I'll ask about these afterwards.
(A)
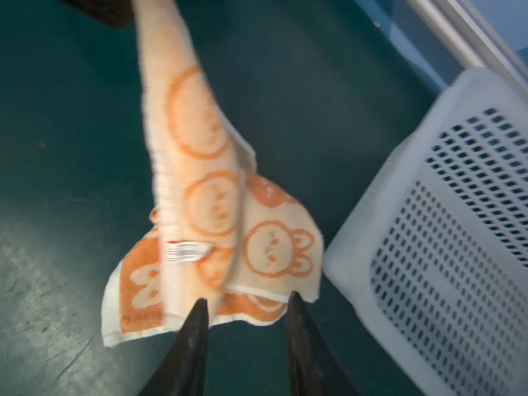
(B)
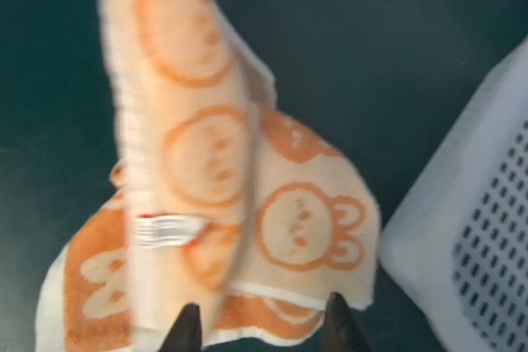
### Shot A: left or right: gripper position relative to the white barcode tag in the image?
right

